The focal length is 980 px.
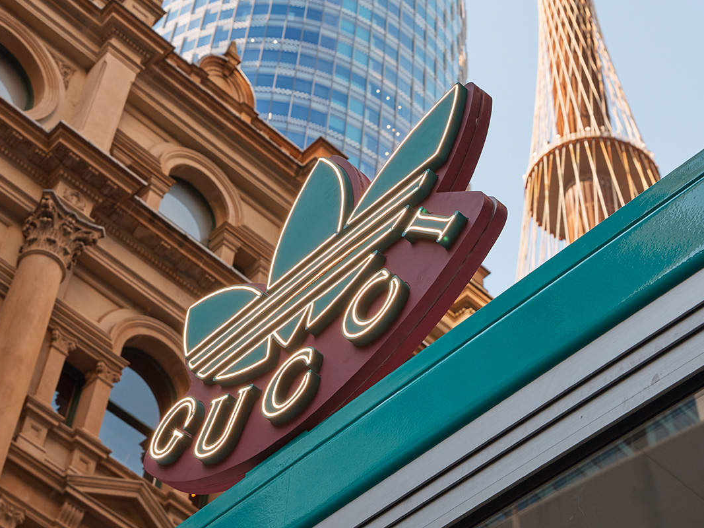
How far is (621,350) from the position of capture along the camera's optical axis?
14.0ft

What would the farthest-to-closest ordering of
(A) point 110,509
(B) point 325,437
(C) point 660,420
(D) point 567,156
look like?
(D) point 567,156 > (A) point 110,509 > (B) point 325,437 > (C) point 660,420

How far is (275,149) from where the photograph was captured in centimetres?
2407

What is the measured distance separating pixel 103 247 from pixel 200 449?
38.3ft

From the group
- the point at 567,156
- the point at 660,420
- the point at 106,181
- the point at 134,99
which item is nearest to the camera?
the point at 660,420

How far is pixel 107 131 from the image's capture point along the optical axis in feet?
67.2

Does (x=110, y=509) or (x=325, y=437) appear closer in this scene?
(x=325, y=437)

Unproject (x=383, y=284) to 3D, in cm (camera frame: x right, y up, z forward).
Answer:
(24, -16, 766)

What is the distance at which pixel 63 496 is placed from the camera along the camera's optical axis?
15.1 m

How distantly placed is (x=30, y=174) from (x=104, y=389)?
4.41m

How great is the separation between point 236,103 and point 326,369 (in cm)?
1902

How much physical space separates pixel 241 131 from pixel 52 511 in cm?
1162

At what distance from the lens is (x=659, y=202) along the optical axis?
4.71 metres

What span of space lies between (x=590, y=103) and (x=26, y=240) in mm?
18911

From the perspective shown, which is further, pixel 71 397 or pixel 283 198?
pixel 283 198

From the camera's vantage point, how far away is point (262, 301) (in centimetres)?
901

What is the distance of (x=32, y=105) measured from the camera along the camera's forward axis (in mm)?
20441

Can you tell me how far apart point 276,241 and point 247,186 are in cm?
157

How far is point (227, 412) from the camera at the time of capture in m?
8.12

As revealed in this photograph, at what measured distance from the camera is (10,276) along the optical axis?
16858 millimetres

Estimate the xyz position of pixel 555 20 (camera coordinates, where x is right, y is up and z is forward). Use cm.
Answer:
(640, 765, 3098)

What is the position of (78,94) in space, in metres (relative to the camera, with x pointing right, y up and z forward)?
(-5.95, 3.68, 21.34)

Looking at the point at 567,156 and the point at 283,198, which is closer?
the point at 283,198
